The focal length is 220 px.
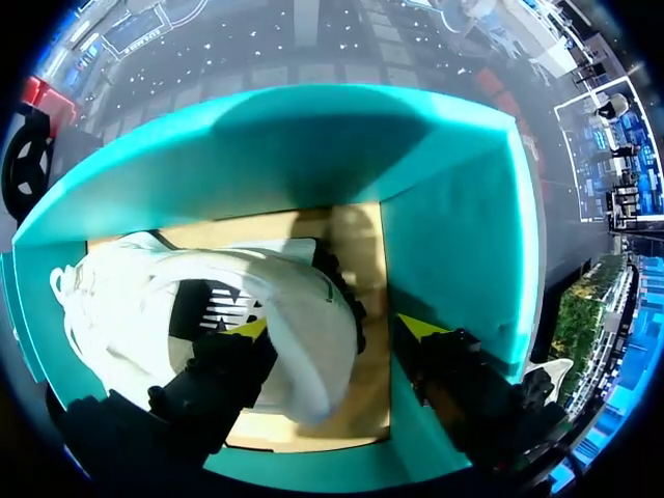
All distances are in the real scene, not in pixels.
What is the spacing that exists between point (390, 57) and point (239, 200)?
24.0cm

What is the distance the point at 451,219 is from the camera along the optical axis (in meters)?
0.09

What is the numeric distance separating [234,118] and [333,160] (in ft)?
0.13

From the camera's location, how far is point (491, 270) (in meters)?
0.06

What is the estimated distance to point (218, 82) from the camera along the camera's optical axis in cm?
16.7

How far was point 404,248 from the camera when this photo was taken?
14.0 cm

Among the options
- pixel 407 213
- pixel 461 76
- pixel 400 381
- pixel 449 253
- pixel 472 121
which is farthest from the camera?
pixel 461 76

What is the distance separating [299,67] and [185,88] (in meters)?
0.13

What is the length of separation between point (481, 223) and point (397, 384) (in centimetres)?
16.8

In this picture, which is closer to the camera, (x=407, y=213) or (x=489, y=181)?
(x=489, y=181)

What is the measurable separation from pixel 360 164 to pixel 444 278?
0.07 meters

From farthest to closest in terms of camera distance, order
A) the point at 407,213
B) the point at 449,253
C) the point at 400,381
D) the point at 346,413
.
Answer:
1. the point at 346,413
2. the point at 400,381
3. the point at 407,213
4. the point at 449,253

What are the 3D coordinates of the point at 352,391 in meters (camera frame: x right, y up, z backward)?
(0.015, -0.150, -0.178)

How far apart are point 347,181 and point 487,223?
2.50 inches

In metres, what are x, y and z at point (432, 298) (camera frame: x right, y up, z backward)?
(0.051, -0.032, -0.108)

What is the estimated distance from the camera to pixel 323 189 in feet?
0.36

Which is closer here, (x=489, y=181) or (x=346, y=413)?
(x=489, y=181)

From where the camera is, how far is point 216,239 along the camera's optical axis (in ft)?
0.53

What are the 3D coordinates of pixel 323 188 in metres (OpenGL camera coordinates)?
(-0.007, 0.026, -0.109)

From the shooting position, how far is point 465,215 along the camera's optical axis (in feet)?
0.25

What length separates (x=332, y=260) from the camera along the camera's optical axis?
0.556ft

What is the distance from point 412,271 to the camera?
131mm

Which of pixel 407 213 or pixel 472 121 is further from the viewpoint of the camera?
pixel 407 213
